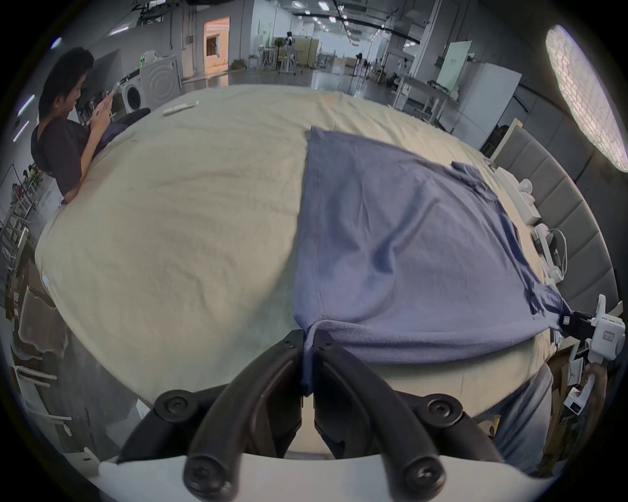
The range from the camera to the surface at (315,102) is 531 millimetres.
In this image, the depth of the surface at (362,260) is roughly 214 millimetres.
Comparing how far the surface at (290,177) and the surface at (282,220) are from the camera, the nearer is the surface at (282,220).
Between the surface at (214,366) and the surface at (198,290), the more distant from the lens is the surface at (198,290).
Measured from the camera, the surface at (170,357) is 128 millimetres away.
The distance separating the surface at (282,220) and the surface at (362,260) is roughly 110 millimetres.
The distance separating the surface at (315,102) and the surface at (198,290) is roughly 698 millimetres.
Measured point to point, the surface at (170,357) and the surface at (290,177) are 284 millimetres apart.
